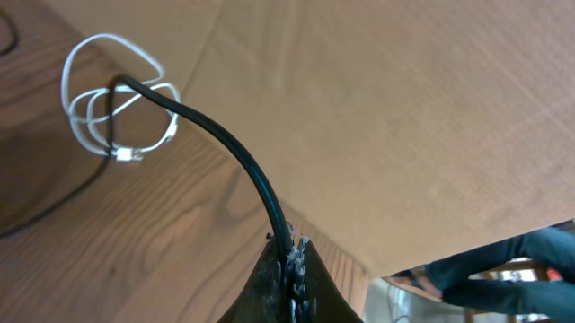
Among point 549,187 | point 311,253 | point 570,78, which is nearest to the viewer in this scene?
point 311,253

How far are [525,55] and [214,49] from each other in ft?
0.943

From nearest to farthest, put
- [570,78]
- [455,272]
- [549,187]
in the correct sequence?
[570,78] < [549,187] < [455,272]

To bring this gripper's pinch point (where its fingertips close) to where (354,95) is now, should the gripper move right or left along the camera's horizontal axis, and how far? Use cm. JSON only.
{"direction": "right", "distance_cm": 7.1}

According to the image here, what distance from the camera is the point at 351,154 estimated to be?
34.0 centimetres

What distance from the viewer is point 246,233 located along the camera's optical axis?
0.375 metres

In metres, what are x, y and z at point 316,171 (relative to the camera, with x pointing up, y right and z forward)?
(-0.015, 0.041, 0.378)

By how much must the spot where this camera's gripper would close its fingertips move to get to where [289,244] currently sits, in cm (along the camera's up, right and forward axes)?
(0.9, 0.2, -0.5)

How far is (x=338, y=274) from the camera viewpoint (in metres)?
0.424

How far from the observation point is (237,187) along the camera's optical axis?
1.327 ft

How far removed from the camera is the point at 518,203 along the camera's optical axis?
0.970 ft

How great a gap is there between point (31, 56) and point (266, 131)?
0.942 ft

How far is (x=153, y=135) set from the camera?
372 millimetres

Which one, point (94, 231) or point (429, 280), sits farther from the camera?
point (429, 280)

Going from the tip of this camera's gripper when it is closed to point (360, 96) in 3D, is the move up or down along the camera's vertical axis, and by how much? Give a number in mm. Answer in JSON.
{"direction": "up", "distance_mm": 99}

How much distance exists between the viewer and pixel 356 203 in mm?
384

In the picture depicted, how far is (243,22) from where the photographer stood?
11.57 inches

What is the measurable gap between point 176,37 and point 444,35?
0.914ft

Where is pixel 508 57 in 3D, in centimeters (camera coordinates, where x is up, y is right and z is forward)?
(8.0, 17.5, 22.5)

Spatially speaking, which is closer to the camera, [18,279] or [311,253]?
[311,253]

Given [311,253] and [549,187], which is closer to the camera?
[311,253]

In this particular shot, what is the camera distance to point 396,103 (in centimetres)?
28.2

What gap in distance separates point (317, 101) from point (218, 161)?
171mm

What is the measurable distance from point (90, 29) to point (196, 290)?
0.359 m

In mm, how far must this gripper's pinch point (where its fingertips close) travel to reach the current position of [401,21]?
228

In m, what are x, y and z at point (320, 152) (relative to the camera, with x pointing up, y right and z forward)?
(0.009, 0.043, 0.357)

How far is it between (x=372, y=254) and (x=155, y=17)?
425 mm
